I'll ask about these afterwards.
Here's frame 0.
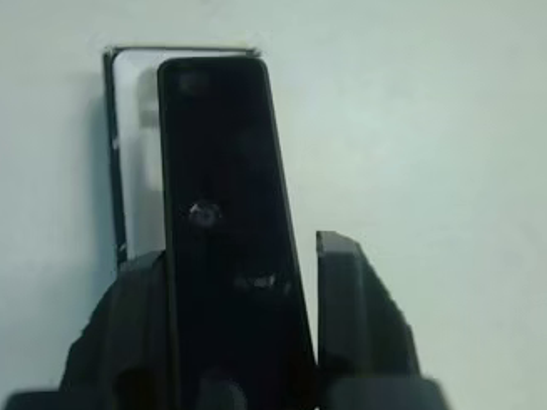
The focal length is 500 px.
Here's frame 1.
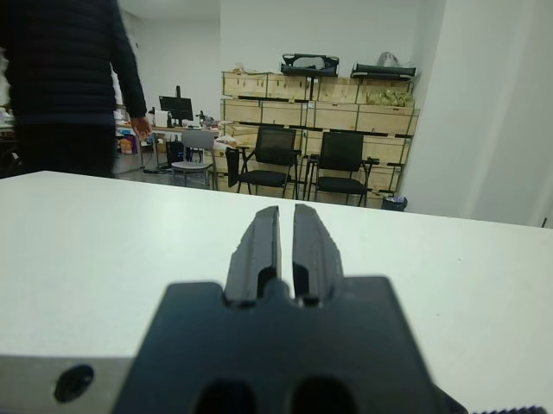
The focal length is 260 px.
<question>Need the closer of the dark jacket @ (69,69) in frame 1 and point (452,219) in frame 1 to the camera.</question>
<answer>Point (452,219) in frame 1</answer>
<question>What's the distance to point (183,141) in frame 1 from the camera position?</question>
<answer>242.8 cm</answer>
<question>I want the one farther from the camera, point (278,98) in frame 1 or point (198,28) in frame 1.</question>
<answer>Point (198,28) in frame 1</answer>
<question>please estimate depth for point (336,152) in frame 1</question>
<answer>221.9 cm</answer>
